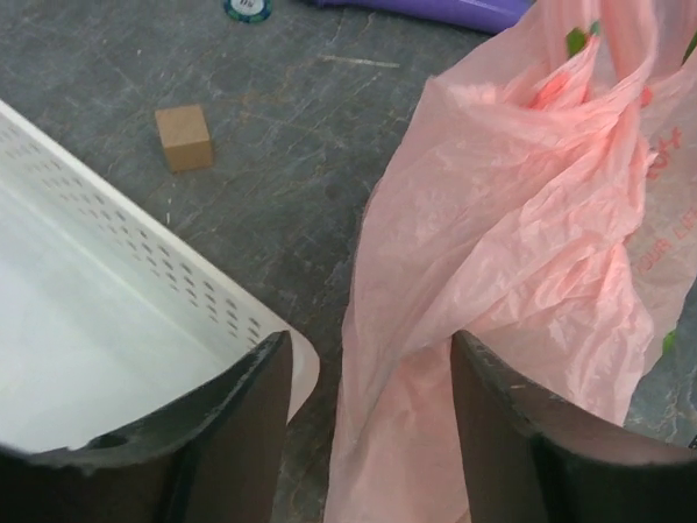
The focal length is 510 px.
Find the depth of the brown cube. Reply in plain English.
Maybe 33.0 centimetres.
From this vantage point, how far off is the white perforated basket? Reply in plain English.
Around 29.6 centimetres.
Is the brown cube more than 1 centimetre in width? Reply YES or NO.
YES
